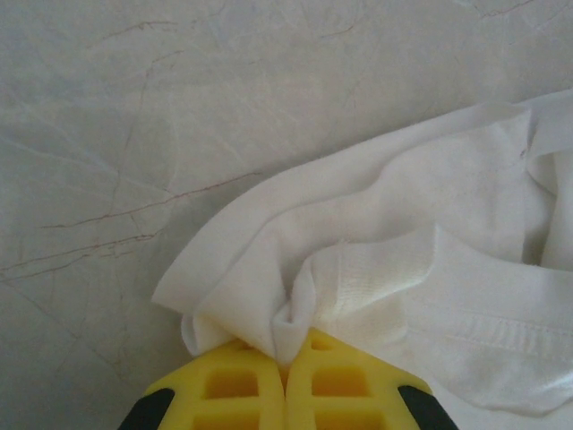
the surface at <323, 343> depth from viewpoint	3.2 in
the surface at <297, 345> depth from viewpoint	3.1 in
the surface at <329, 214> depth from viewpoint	3.5 in
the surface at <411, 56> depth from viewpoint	4.1 in
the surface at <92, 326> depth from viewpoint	3.0 in
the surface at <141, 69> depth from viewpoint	2.9 in
